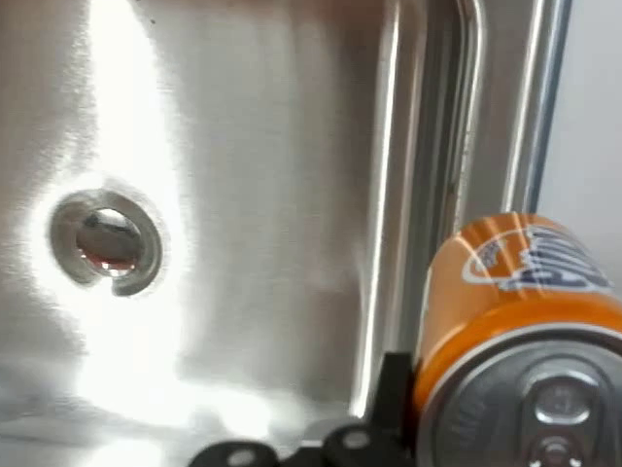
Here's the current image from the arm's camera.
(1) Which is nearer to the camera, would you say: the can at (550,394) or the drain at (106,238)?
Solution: I'd say the can.
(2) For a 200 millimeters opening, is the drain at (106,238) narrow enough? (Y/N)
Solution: Y
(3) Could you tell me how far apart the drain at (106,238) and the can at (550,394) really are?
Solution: roughly 37.4 centimeters
